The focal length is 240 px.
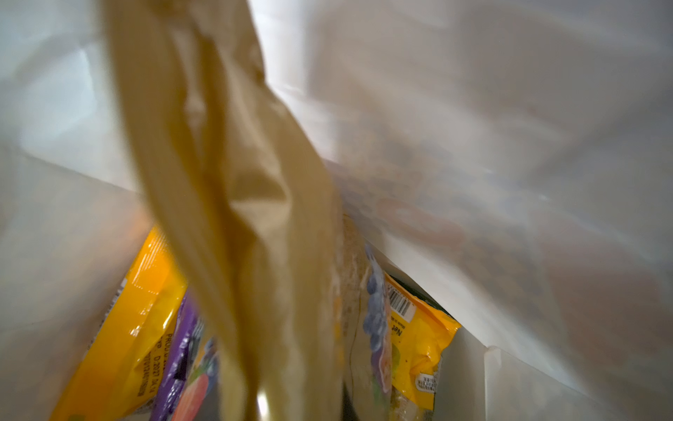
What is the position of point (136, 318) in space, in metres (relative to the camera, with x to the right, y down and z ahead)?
(-0.118, 0.063, 0.150)

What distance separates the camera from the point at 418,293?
227 millimetres

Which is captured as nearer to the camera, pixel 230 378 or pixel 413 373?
pixel 230 378

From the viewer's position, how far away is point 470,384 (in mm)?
198

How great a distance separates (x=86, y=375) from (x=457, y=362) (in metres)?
0.27

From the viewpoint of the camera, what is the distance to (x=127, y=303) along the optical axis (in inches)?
5.94

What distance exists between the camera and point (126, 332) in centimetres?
14.7

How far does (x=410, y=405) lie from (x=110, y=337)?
214 millimetres

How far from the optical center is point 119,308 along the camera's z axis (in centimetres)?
15.0

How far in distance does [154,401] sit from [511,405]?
0.23 metres

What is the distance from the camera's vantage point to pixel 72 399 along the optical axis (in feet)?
0.45

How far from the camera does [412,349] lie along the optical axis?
0.639 ft

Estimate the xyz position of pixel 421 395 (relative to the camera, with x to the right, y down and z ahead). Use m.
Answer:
(0.078, 0.134, 0.184)

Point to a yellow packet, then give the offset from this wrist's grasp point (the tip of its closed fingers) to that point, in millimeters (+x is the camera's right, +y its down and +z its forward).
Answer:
[138, 321], offset (-115, 14, 56)

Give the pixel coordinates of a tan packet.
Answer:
(237, 219)

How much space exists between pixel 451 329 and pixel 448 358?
27 millimetres

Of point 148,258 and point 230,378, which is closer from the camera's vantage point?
point 230,378

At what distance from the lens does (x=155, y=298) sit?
155mm

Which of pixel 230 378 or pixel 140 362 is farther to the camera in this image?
pixel 140 362
